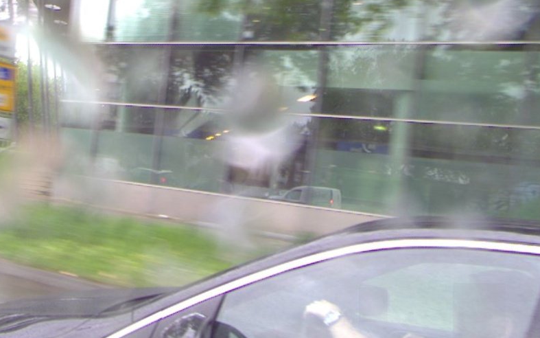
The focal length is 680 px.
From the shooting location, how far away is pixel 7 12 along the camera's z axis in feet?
56.4

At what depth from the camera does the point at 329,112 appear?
1929 cm

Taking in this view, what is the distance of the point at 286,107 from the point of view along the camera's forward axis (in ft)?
63.9

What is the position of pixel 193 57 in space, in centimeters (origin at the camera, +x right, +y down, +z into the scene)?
(-335, -458, 2895)

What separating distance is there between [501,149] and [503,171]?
1.68ft

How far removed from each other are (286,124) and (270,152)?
713 centimetres

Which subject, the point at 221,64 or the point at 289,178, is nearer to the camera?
the point at 221,64

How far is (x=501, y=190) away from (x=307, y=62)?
12595mm

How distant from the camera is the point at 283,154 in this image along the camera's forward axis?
34.3 metres

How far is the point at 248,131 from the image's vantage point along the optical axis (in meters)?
39.1

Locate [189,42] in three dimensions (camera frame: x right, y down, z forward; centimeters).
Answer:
(-258, -386, 2135)

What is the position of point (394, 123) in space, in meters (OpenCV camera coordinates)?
(3.23, -1.15, 18.59)

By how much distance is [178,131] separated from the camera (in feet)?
246

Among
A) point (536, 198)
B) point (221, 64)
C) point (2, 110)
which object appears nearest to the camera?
point (2, 110)

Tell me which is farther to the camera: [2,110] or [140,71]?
[140,71]

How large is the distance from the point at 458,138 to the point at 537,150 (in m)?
1.79

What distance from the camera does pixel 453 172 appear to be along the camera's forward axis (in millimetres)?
17801

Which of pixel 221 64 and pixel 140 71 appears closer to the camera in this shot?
pixel 140 71

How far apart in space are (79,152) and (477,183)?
32.5ft

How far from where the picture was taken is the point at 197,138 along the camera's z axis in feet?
244

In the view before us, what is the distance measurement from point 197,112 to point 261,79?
7.89m

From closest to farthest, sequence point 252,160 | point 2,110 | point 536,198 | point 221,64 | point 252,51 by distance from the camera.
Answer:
point 2,110 → point 536,198 → point 252,51 → point 221,64 → point 252,160

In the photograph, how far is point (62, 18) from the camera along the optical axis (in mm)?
12981
